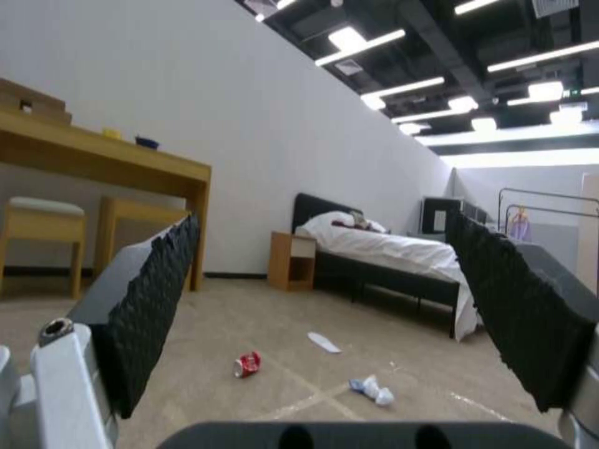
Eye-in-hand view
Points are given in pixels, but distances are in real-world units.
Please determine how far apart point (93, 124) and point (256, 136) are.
~1.45 m
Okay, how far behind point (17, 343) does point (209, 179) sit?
~1.23 m
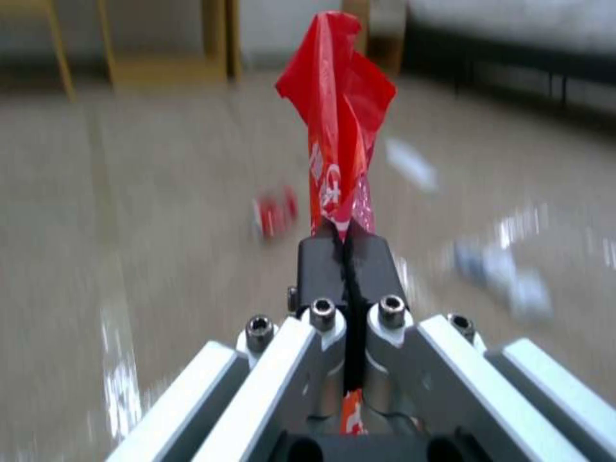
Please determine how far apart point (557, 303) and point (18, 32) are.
~2.38 m
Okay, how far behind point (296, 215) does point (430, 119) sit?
~0.76 m
